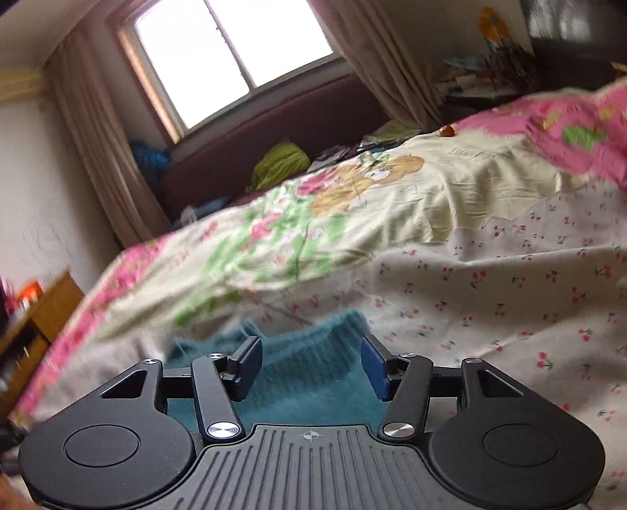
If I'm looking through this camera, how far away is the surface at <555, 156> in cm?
36.5
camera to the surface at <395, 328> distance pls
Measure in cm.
26.8
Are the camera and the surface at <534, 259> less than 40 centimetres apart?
Yes.
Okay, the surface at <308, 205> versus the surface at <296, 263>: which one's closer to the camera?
surface at <296, 263>
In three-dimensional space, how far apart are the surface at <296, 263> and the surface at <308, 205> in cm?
26.1
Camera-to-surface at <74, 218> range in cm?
166.7
